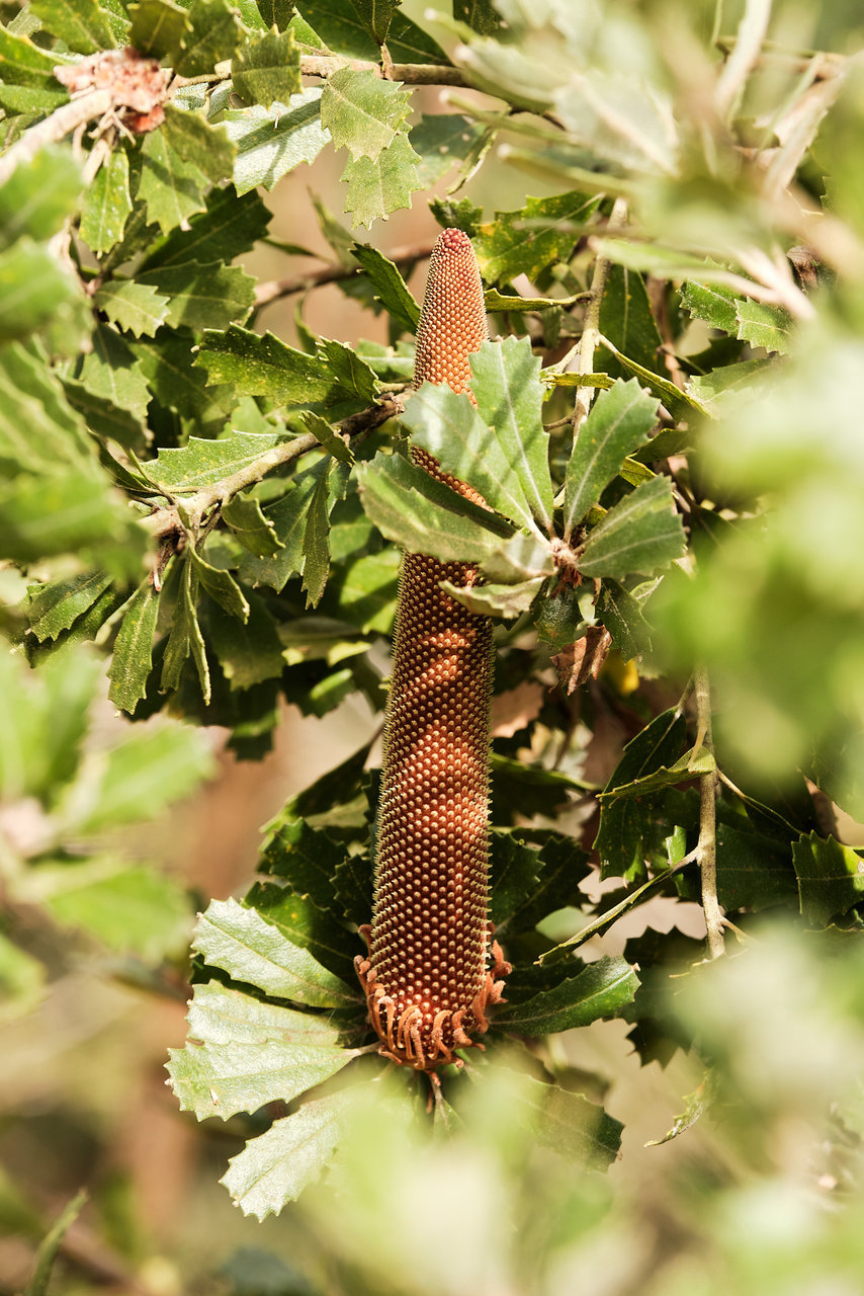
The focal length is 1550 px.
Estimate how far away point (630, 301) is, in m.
0.444
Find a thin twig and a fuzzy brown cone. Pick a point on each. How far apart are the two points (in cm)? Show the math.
Thin twig: pixel (708, 819), depth ≈ 39.1 cm
Fuzzy brown cone: pixel (435, 754), depth ≈ 36.8 cm
Difference across the image ≈ 7.1 cm
Depth difference = 39.1 − 36.8 = 2.3 cm
Distance = √(difference across the image² + depth difference²) = √(7.1² + 2.3²) = 7.5 cm
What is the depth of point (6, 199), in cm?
28.0
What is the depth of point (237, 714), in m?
0.506
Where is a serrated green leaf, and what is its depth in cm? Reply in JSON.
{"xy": [516, 415], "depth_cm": 34.8}
